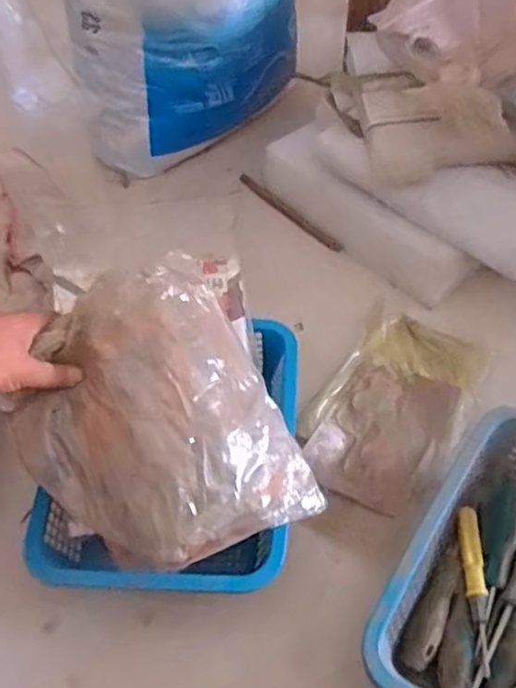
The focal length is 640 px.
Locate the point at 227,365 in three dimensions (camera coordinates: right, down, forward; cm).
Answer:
(-2.5, 1.9, 55.1)

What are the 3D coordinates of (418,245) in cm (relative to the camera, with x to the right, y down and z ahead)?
(19.7, -12.0, 77.2)

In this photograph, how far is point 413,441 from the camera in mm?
656

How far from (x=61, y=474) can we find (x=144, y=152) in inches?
21.16

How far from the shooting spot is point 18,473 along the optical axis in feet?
2.196

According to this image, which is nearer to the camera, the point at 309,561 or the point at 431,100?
the point at 309,561

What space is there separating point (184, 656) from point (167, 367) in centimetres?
25.2

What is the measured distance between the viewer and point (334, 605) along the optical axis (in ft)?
1.855

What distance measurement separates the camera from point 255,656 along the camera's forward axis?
1.800 ft

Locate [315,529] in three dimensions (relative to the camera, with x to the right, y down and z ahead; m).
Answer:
(0.056, 0.179, 0.605)

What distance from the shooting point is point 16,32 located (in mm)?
783

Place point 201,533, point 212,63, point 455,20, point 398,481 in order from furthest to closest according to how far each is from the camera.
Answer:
1. point 212,63
2. point 455,20
3. point 398,481
4. point 201,533

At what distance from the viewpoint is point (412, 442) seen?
2.151 feet

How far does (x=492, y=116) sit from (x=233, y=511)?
463 millimetres

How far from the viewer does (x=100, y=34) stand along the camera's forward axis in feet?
2.711

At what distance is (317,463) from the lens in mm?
638

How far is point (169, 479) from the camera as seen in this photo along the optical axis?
0.496 meters

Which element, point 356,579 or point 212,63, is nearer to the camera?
point 356,579

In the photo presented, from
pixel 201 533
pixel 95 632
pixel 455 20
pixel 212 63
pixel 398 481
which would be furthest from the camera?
pixel 212 63

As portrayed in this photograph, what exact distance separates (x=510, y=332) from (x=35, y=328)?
54.5 centimetres

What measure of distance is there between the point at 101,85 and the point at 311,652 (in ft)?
2.387

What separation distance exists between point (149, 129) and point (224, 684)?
0.682 meters
